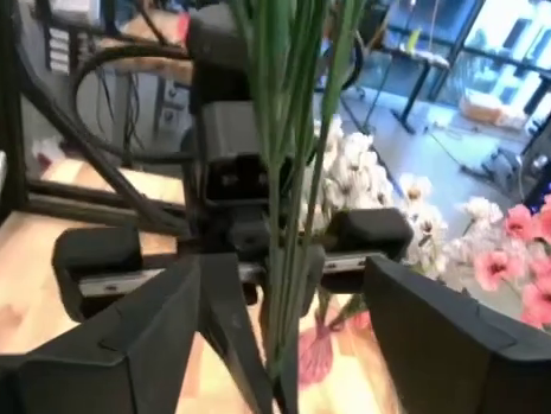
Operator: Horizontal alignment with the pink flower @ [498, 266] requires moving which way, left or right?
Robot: Right.
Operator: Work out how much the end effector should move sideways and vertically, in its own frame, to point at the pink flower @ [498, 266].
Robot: Right: 0.174 meters; down: 0.086 meters.
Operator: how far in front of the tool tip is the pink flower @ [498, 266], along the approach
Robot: 0.161 meters.
